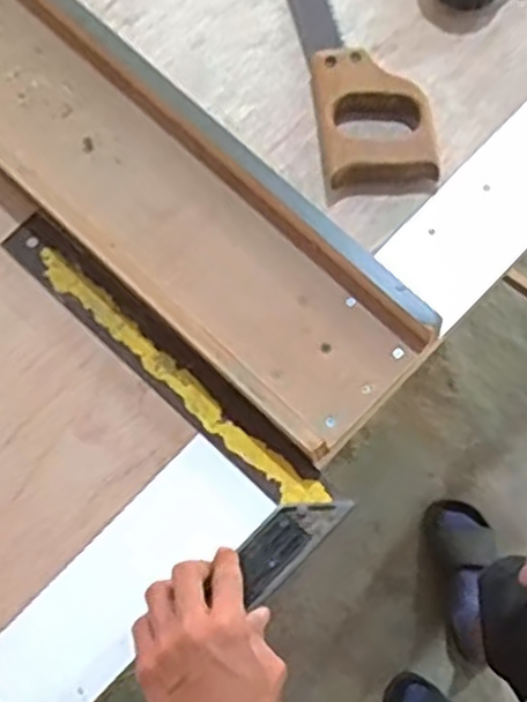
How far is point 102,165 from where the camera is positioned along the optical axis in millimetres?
709

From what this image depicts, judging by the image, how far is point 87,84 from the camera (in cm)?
73.5

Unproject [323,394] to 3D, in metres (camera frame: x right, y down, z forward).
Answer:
(0.045, 0.033, 0.628)

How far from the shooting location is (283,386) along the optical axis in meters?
0.63

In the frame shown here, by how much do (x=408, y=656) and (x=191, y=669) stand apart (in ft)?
2.98

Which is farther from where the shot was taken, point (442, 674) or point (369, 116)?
point (442, 674)

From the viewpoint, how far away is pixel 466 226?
0.68 m

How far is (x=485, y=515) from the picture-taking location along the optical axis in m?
1.36

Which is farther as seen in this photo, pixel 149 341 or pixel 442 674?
pixel 442 674

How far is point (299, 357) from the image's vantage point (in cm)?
64.2

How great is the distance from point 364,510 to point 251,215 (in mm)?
842

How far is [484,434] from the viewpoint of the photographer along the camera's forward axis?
145.5 centimetres

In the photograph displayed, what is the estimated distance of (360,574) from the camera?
4.549 feet

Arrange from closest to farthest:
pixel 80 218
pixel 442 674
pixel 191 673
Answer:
pixel 191 673, pixel 80 218, pixel 442 674

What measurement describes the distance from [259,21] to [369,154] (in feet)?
0.55

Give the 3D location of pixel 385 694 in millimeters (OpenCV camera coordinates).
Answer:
(196, 560, 1309)

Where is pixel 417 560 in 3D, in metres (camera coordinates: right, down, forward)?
(0.256, 0.348, 1.358)

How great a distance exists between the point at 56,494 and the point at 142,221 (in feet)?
0.73

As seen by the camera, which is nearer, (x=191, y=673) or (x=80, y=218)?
(x=191, y=673)

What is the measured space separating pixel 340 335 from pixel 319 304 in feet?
0.10

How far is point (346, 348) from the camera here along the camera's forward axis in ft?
2.11

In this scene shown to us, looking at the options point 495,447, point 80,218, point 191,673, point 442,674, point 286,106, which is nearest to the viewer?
point 191,673
